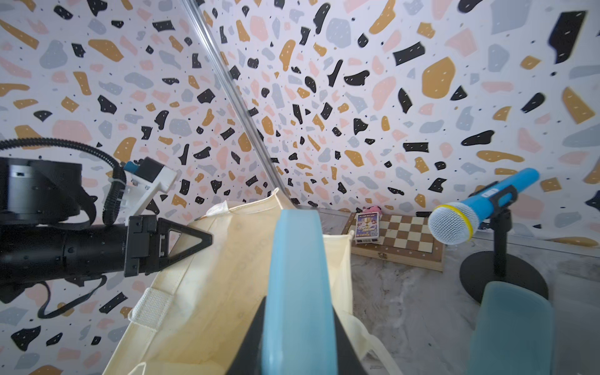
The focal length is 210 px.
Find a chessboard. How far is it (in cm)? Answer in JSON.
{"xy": [409, 245], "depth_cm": 48.1}
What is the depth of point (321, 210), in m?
0.785
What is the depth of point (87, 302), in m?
0.501
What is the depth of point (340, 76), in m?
0.497
